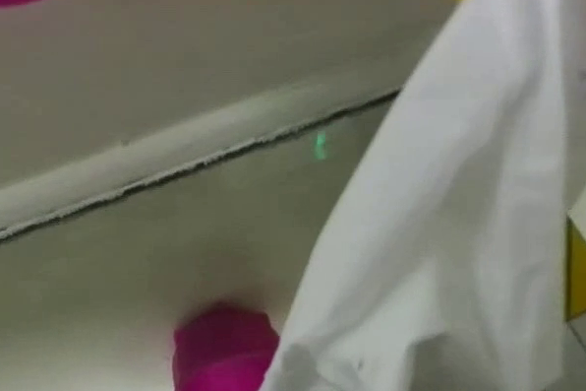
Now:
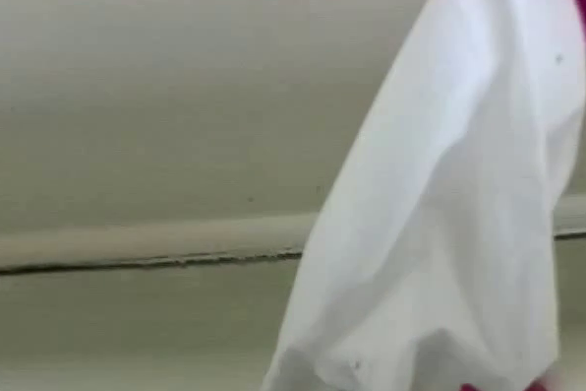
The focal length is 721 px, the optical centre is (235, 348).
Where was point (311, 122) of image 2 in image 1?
out of view
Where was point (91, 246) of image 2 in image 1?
out of view
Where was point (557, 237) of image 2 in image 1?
[166, 182]
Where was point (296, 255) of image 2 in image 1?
out of view
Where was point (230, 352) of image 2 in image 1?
out of view
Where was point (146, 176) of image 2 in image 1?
out of view
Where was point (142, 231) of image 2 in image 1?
out of view
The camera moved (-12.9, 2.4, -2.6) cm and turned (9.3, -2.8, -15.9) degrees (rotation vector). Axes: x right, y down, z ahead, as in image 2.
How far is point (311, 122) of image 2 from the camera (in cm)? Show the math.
In image 1: out of view, so can't triangulate
Depth by eye ≈ 26.0 cm
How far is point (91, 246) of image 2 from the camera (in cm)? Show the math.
In image 1: out of view, so can't triangulate
Depth by eye ≈ 29.9 cm
